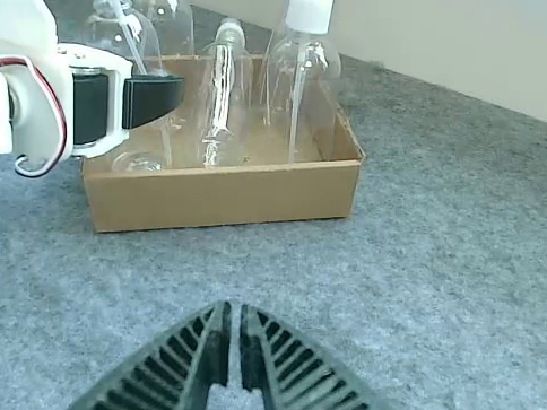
| how much farther the pale wall at (484, 12) is than the box at (223, 194) | 13.3cm |
| how much farther point (259, 5) is than point (291, 119) | 24.4cm |
| how much farther point (327, 45) is than point (23, 44) | 6.8cm |
| how much farther point (453, 188) is than point (116, 233) | 5.3cm |
| estimated depth of point (347, 273) | 27.7cm |
